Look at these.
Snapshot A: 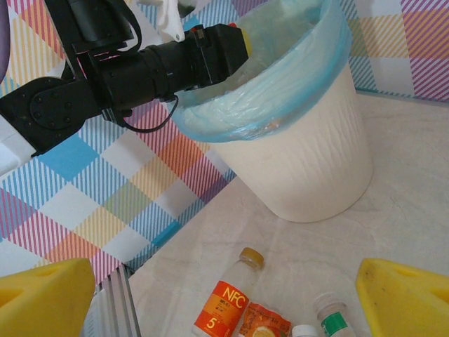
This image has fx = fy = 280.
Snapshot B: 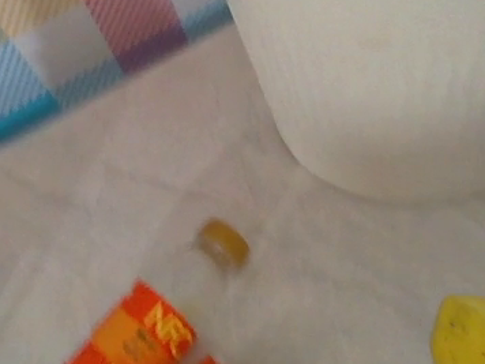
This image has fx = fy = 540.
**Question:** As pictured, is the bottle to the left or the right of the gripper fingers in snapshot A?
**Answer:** right

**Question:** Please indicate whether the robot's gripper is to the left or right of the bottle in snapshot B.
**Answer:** right

